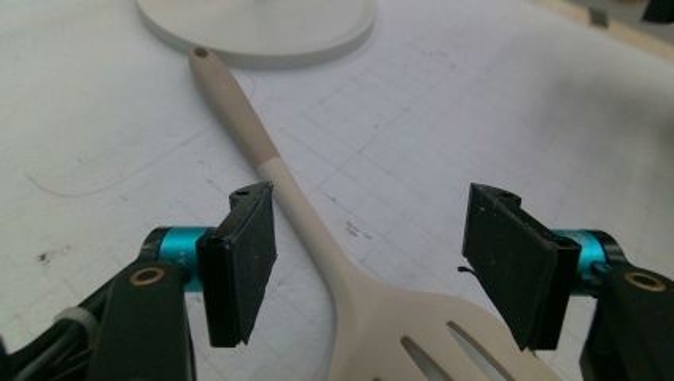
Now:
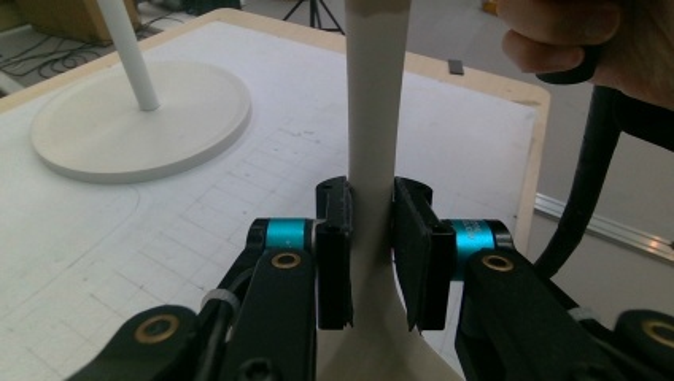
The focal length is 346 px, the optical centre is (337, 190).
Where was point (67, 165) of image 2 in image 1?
[177, 33]
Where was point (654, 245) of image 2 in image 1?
out of view
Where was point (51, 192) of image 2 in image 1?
[157, 61]
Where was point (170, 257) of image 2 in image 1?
[295, 158]
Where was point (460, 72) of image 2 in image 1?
[605, 24]
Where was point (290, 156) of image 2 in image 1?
[422, 75]
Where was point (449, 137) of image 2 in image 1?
[603, 92]
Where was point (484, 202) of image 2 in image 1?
[652, 173]
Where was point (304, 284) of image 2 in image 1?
on the gripper
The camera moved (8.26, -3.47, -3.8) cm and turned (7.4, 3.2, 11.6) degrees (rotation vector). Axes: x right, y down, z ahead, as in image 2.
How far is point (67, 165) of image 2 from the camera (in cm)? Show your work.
In image 1: (177, 33)
Lens distortion: small
With the camera's turn undone = (177, 33) rotated by (-7.4, -3.2, -11.6) degrees = (137, 116)
Parallax in x = 137 - 67 = 70 px
Pixels from centre = 137 - 337 = -200 px
Depth = (focal length * move right - pixels from centre * move ahead) / parallax = (346 * 8.26 - (-200) * (-3.8)) / 70 = (2857.96 - 760) / 70 = 2097.96 / 70 = 30.0 cm
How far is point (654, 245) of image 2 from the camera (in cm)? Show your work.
In image 1: out of view, so can't triangulate
Depth ≈ 117.1 cm
